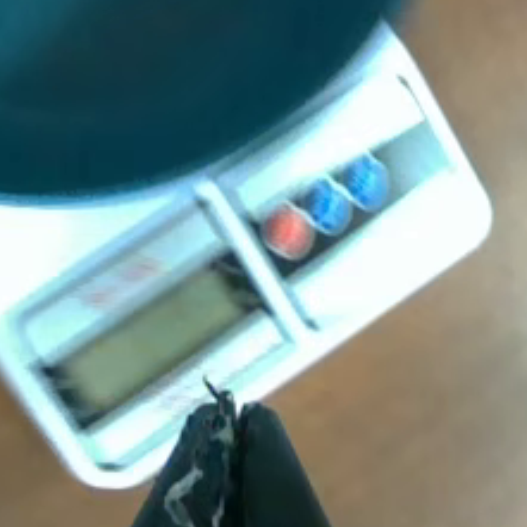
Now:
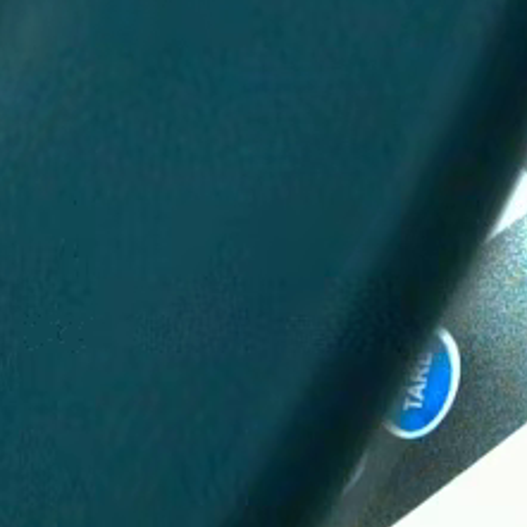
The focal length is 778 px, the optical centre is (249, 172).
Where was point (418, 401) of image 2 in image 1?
[367, 193]
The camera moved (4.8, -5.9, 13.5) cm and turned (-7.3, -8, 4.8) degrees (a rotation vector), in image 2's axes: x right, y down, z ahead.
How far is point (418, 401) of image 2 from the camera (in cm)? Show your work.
In image 1: (367, 193)
Lens distortion: small
Corrected for the turn = (367, 193) rotated by (7.3, 8, -4.8) degrees = (479, 78)
Disparity in y = 78 - 401 = -323 px
Pixels from centre = 78 - 172 = -94 px
Depth = (focal length * move down - pixels from centre * move ahead) / disparity = (778 * (-5.9) - (-94) * 13.5) / (-323) = (-4590.2 - (-1269)) / (-323) = -3321.2 / (-323) = 10.3 cm
